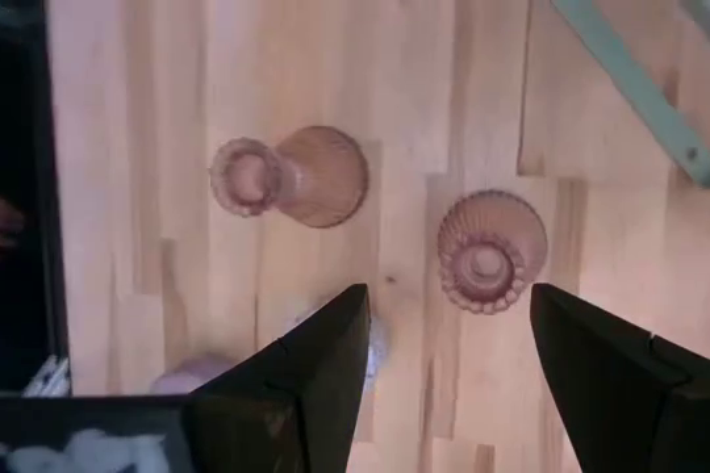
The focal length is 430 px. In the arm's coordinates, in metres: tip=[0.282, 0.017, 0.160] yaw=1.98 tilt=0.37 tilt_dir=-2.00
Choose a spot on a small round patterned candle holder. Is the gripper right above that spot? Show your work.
Small round patterned candle holder: at (492, 231)
Spot straight below the gripper: (505, 242)
Gap right in the image ~ -0.009 m
Gap up in the image ~ 0.007 m
Image right, in the arm's axes = (cos(yaw), sin(yaw)) = (cos(1.98), sin(1.98)) = (-0.398, 0.917)
Image up, in the arm's axes = (-sin(yaw), cos(yaw)) = (-0.917, -0.398)
Move = gap right * image right + gap up * image up = -0.009 * (-0.398, 0.917) + 0.007 * (-0.917, -0.398) = (-0.003, -0.011) m
Goal = tip + move = (0.282, 0.017) + (-0.003, -0.011) = (0.279, 0.006) m
Distance to move = sqrt((-0.003)**2 + (-0.011)**2) = 0.011 m
Lined up (within 0.02 m)? 0.011 < 0.02, so yes
